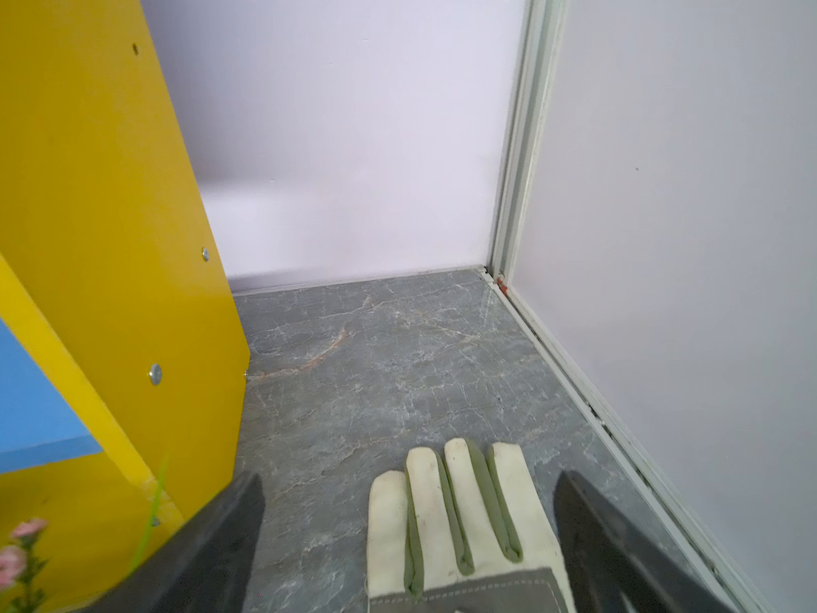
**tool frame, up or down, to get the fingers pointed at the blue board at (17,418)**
Down.

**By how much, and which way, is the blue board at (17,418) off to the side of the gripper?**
Left 173 millimeters.

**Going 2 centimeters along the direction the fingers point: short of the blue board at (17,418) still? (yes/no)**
Yes.

